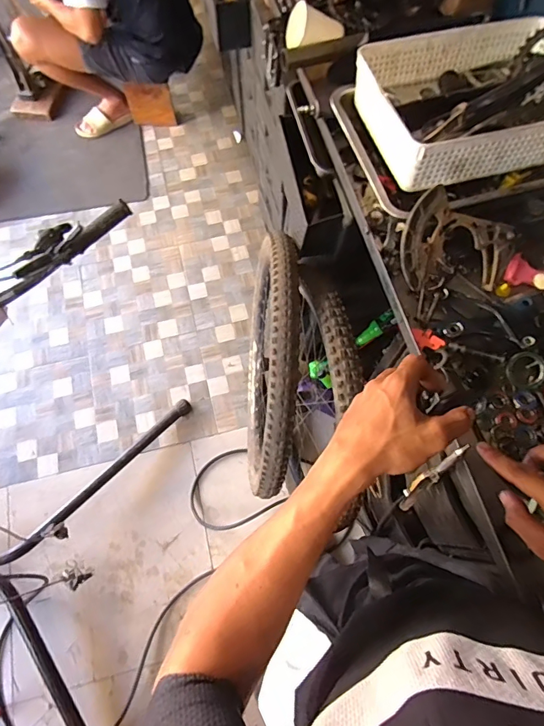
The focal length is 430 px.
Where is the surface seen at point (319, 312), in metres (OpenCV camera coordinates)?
(0.098, -0.104, 0.877)

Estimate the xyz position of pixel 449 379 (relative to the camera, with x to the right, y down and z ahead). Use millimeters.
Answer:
(255, 24, 613)

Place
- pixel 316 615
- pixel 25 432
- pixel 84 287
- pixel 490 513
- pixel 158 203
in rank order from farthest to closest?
pixel 158 203, pixel 84 287, pixel 25 432, pixel 490 513, pixel 316 615

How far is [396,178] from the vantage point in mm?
639

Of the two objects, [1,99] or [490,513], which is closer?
[490,513]

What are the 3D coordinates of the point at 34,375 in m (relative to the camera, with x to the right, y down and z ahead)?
(-0.848, 0.044, 1.526)

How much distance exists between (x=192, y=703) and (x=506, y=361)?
1.832ft

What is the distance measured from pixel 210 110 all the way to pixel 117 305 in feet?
3.62

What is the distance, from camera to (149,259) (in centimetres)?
172.0

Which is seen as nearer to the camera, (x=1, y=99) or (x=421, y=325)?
(x=421, y=325)

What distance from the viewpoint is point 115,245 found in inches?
67.85

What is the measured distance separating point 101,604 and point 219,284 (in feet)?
3.76

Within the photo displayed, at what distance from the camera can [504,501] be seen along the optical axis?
0.44 metres

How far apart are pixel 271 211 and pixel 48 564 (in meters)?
1.37

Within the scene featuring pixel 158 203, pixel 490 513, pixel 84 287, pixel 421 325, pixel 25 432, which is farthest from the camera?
pixel 158 203

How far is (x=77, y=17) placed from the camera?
1453 millimetres

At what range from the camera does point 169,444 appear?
1442 mm

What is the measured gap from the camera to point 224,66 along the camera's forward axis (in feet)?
6.81

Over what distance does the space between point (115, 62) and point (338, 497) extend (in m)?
1.93

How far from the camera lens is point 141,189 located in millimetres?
1835

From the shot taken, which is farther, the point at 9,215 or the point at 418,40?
the point at 9,215

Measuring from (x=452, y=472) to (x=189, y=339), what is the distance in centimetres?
116.0

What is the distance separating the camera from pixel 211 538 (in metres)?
1.32
